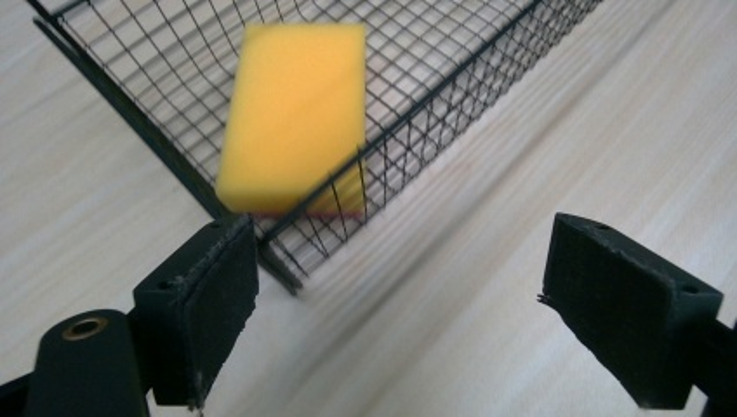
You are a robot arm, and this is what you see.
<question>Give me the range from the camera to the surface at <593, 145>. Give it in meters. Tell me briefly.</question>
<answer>Close to 0.214 m.</answer>
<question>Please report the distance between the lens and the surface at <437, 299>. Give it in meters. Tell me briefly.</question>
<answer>The depth is 0.186 m.</answer>
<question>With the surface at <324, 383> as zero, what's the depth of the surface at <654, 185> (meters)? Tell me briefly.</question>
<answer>0.030 m behind.</answer>
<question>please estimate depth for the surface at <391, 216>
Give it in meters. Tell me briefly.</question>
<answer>About 0.202 m from the camera.</answer>
